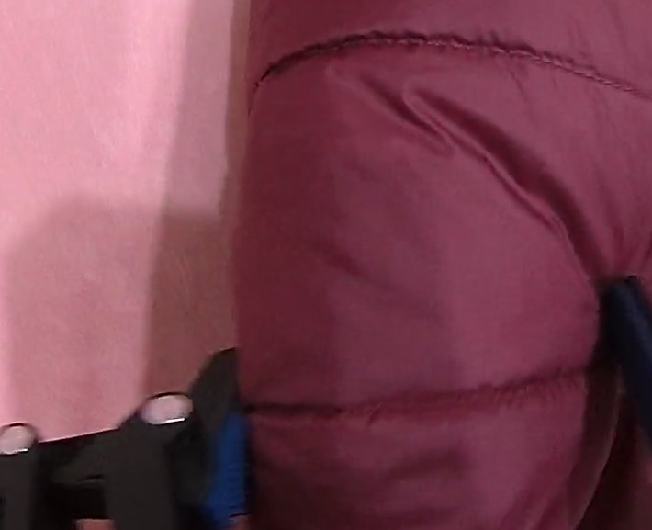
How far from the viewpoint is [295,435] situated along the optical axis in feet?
0.293

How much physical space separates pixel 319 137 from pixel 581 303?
0.057 meters

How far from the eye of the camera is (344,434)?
0.282 feet

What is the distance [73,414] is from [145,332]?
0.030 metres

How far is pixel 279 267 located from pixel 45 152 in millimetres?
98

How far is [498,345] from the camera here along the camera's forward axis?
0.295 feet

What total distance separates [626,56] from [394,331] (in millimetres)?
70

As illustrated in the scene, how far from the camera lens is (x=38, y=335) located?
13.7 centimetres

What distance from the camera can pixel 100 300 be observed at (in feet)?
0.466

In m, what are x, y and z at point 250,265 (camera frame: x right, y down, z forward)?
(-0.014, 0.000, 0.103)

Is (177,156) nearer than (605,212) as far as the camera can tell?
No

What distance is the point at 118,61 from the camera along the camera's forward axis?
0.164m

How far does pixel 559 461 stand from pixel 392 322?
43 mm

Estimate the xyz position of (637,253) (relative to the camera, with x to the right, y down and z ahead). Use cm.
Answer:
(6.2, -0.1, 10.2)

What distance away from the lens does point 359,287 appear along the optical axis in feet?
0.293

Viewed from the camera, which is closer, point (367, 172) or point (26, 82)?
point (367, 172)

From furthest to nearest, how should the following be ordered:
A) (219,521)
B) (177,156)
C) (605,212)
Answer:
(177,156) → (605,212) → (219,521)

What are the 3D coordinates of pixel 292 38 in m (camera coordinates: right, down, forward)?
(-0.008, -0.043, 0.104)

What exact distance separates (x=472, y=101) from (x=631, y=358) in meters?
0.054

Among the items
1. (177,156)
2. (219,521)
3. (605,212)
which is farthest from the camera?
(177,156)

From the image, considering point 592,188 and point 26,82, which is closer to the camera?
point 592,188

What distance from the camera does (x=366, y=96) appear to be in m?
0.092

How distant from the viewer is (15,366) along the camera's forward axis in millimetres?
134
